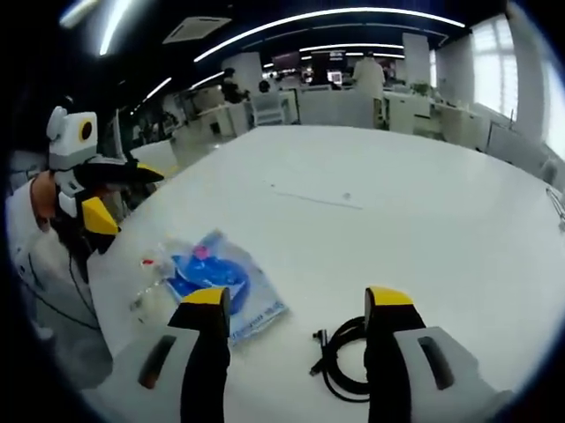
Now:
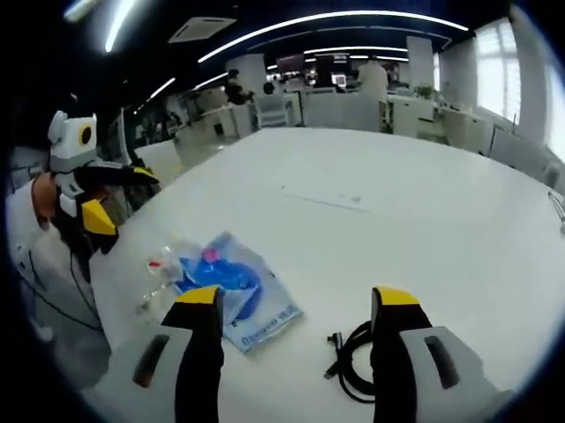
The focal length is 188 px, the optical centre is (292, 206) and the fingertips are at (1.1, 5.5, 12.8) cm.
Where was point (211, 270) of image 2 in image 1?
[202, 266]
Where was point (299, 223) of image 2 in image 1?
[290, 220]
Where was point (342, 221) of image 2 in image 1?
[335, 219]
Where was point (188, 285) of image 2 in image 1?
[179, 281]
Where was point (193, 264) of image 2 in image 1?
[185, 261]
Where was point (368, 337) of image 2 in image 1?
[355, 334]
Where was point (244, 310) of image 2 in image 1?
[232, 306]
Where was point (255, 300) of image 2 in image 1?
[242, 297]
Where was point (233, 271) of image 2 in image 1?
[222, 268]
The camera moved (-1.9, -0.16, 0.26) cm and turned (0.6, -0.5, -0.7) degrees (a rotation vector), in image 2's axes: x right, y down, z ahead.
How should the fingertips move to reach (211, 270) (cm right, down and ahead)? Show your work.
Same point in image 1: (202, 266)
Lens distortion: too large to triangulate
Depth ≈ 28.2 cm
Right of the camera ≈ -13.6 cm
Down from the camera ≈ 10.7 cm
Offset = (right, down, depth) - fingertips = (-13.6, 10.7, 28.2) - (1.1, 5.5, 12.8) = (-14.7, 5.2, 15.4) cm
If I closed now, would that point be between the fingertips? no
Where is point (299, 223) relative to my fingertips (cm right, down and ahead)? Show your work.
Same point in image 1: (290, 220)
Lens distortion: small
Corrected for the turn = (290, 220) rotated by (-0.6, 0.5, 0.7) degrees = (291, 222)
Shift in x = 291 - 299 = -8 px, too small to triangulate
Depth ≈ 38.0 cm
Right of the camera ≈ 1.6 cm
Down from the camera ≈ 3.4 cm
Offset = (right, down, depth) - fingertips = (1.6, 3.4, 38.0) - (1.1, 5.5, 12.8) = (0.5, -2.1, 25.2) cm
If I closed now, would that point be between the fingertips? no
